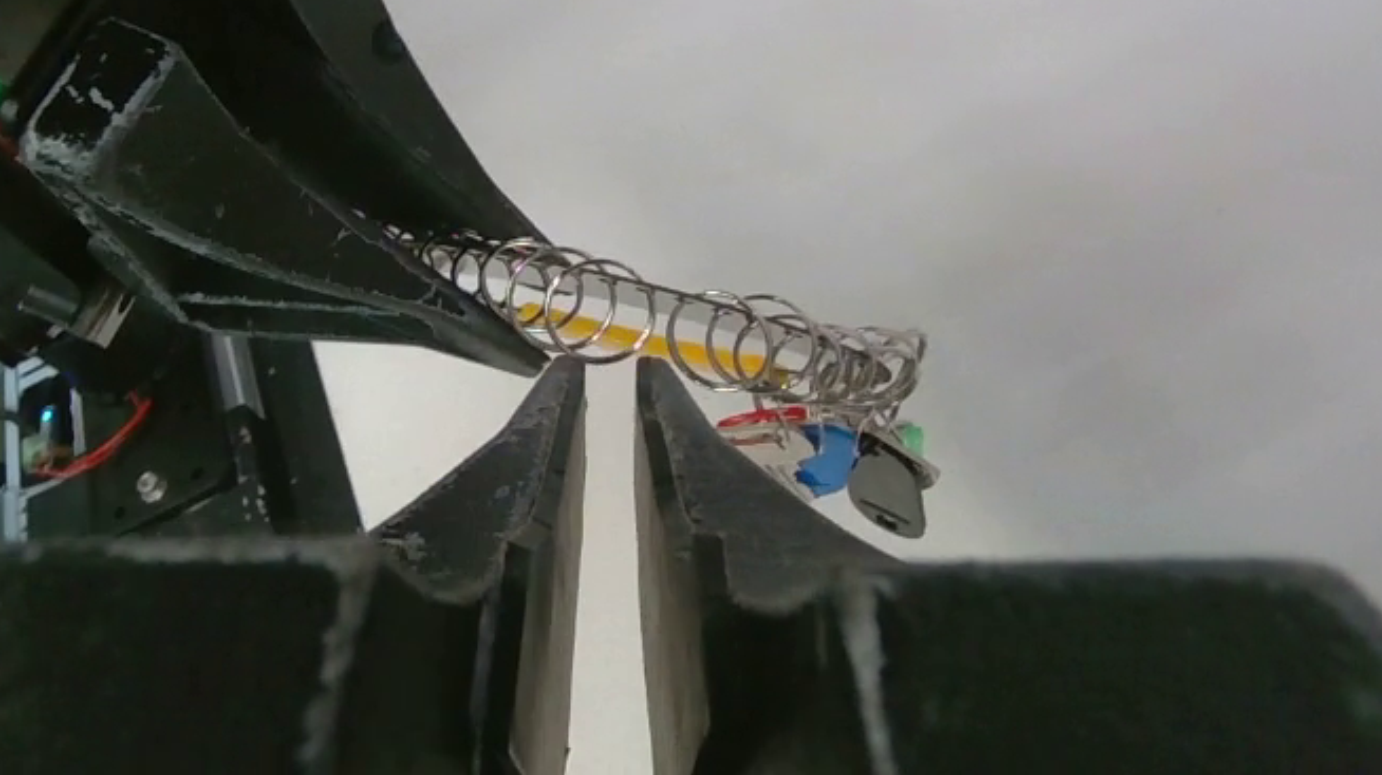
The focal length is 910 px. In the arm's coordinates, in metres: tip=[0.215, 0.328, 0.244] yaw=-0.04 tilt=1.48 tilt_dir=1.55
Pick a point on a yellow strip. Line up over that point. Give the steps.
Yellow strip: at (751, 364)
Where the gripper would land: (755, 657)
Error right in the picture: about 0.020 m
Error up in the picture: about 0.020 m
Picture right, in the arm's axes = (cos(yaw), sin(yaw)) = (cos(-0.04), sin(-0.04)) = (0.999, -0.040)
Picture up, in the arm's axes = (-sin(yaw), cos(yaw)) = (0.040, 0.999)
Move = error right * picture right + error up * picture up = 0.020 * (0.999, -0.040) + 0.020 * (0.040, 0.999) = (0.021, 0.019) m
Goal = tip + move = (0.215, 0.328) + (0.021, 0.019) = (0.236, 0.347) m
Distance to move = sqrt(0.021^2 + 0.019^2) = 0.028 m
Lined up to begin with (within 0.02 m)? 0.028 >= 0.02, so no
